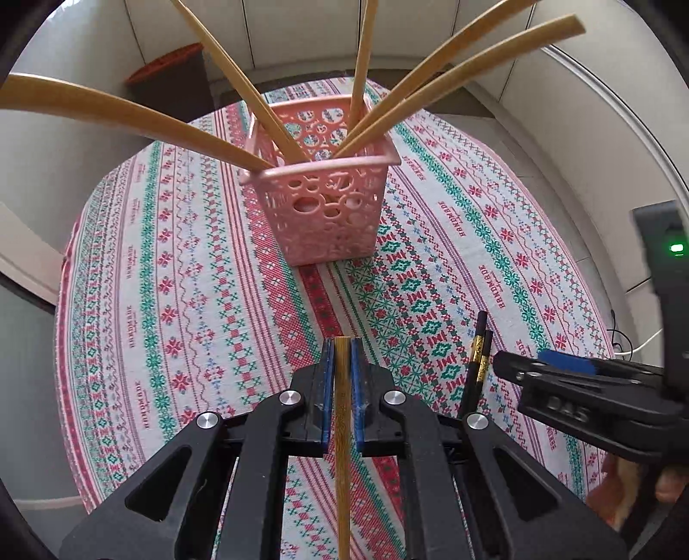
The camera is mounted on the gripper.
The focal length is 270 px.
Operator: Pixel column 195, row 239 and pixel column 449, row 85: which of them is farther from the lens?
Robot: pixel column 195, row 239
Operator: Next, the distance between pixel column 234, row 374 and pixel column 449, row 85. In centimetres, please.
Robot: around 21 cm
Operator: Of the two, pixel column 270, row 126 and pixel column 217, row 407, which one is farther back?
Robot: pixel column 217, row 407
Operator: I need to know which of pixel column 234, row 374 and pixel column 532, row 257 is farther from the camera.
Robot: pixel column 532, row 257
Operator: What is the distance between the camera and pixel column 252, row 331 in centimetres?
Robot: around 19 cm
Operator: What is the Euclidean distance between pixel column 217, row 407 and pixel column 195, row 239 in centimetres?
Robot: around 15 cm
